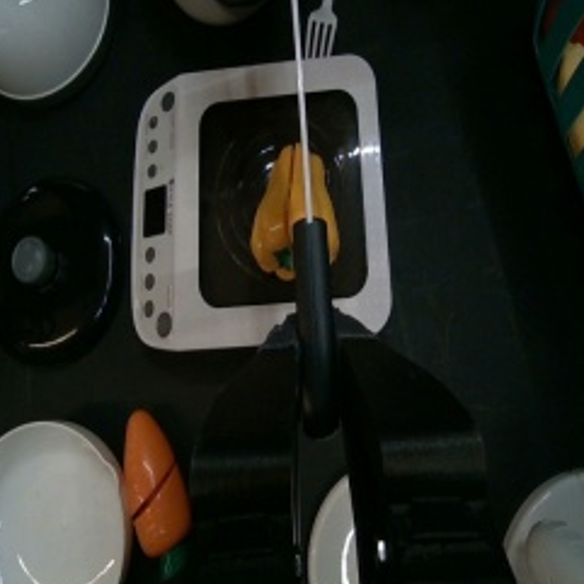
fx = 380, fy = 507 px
The scale at <170, 207> to the spot at pixel <93, 325>, how far? 9.1 cm
The scale at <170, 207>: less than 60 cm from camera? Yes
Would you say the spot at pixel <61, 52> lies more than 12 cm from where the camera is? Yes
The spot at pixel <299, 187> or the spot at pixel <93, 325>: which one is farther away from the camera? The spot at pixel <93, 325>
Say the depth of the spot at pixel <66, 127>. 31.7 cm
Is the spot at pixel <444, 359> nearer than 50 cm to the camera or not? Yes
What is the distance between the camera and the spot at pixel <39, 507>? 27.3 cm
Can you tell how far the spot at pixel <430, 451> is from the camera? 7.2 cm
